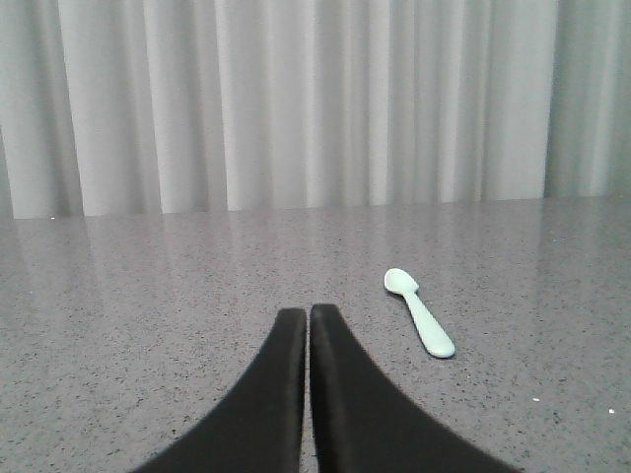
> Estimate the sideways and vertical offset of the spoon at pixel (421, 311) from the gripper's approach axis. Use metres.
right by 0.107 m and down by 0.167 m
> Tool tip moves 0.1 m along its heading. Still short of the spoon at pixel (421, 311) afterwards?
yes
